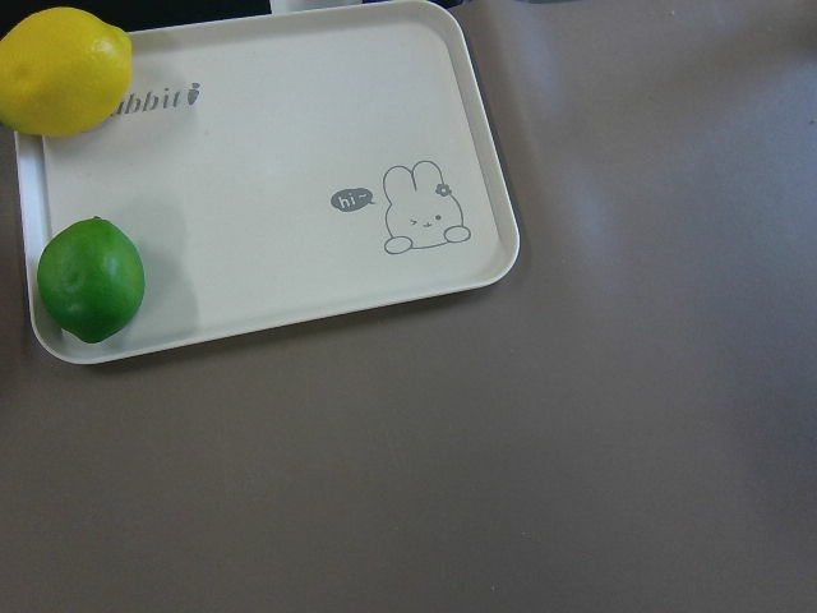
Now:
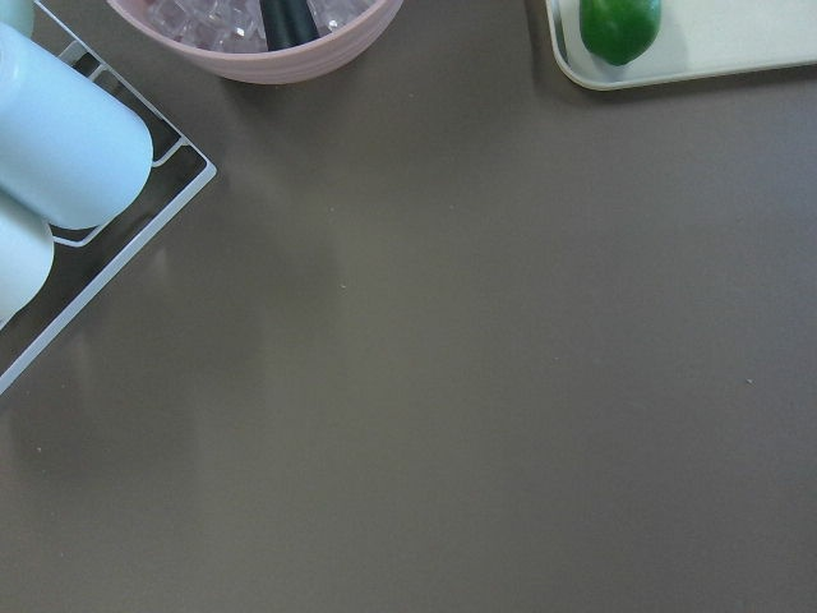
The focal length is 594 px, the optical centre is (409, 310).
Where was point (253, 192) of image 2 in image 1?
out of view
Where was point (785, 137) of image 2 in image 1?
[307, 394]
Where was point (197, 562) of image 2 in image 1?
out of view
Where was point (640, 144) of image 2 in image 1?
[144, 419]
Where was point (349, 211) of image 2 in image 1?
out of view
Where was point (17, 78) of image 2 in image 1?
out of view
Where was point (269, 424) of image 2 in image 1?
out of view
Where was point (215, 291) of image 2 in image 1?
out of view
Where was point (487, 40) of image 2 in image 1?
out of view
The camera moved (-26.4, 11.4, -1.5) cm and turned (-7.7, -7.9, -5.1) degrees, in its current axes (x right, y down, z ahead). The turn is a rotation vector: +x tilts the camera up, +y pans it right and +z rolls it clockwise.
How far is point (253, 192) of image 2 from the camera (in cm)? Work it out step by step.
Same point in image 1: out of view, so can't triangulate
Depth ≈ 39.6 cm
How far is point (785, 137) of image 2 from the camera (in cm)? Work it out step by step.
Same point in image 1: (307, 394)
Lens distortion: small
Without the rotation = (307, 394) rotated by (7.7, 7.9, 5.1) degrees = (387, 307)
Shift in x = 387 − 785 = -398 px
Pixels from centre = 387 − 409 = -22 px
Depth = (focal length × move right − pixels from centre × move ahead) / shift = (594 × (-26.4) − (-22) × (-1.5)) / (-398) = (-15681.6 − 33) / (-398) = -15714.6 / (-398) = 39.5 cm
